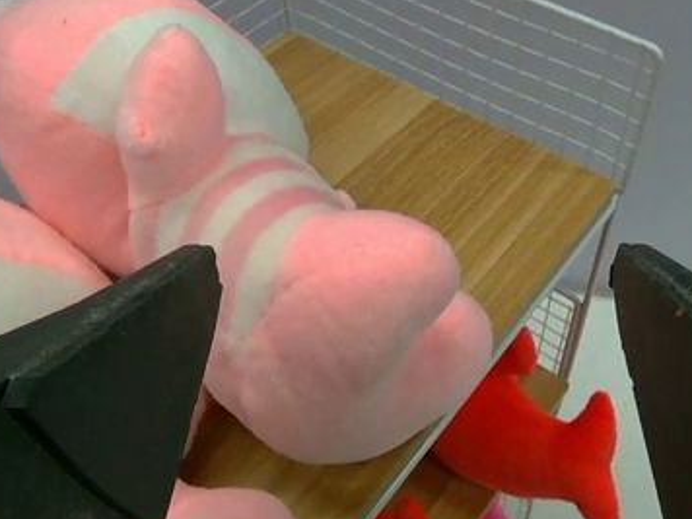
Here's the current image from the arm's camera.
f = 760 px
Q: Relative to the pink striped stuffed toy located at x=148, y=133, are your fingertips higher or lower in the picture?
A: Lower.
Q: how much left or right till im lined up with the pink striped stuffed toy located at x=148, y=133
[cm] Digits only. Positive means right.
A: -6.5
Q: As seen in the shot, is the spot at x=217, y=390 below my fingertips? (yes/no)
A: Yes.
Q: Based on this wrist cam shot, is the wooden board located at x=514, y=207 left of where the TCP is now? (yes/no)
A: No.
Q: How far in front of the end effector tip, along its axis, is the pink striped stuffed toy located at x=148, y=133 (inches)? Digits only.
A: 1.6
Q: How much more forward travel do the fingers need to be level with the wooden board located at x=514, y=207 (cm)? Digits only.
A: 10.3
